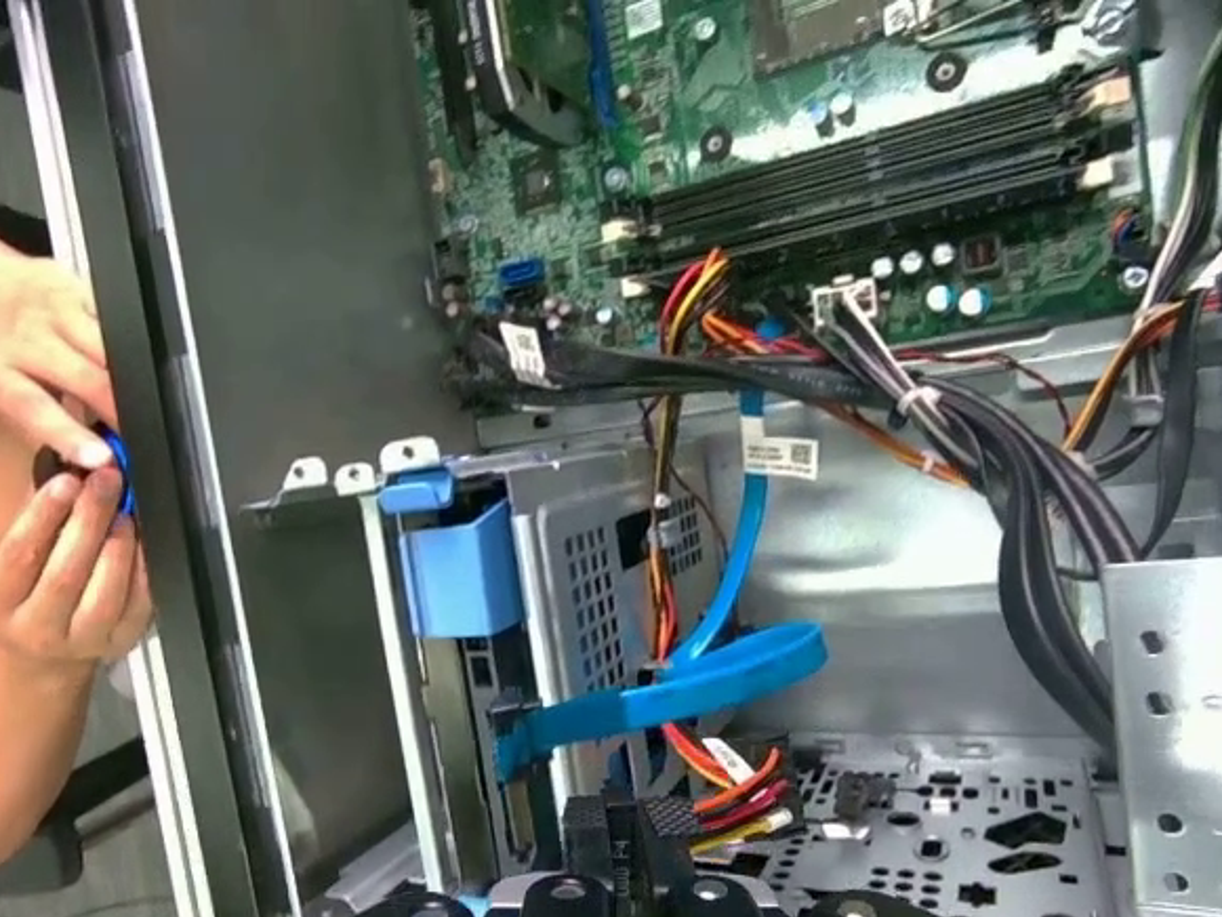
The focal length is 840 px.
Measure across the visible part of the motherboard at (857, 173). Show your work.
Actual span ≈ 25.0 cm
Edges: (430, 173), (1145, 173)
Span in pixels = 1145 − 430 = 715 px
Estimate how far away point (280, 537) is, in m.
0.246
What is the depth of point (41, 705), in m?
0.527
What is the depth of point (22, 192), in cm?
173.8
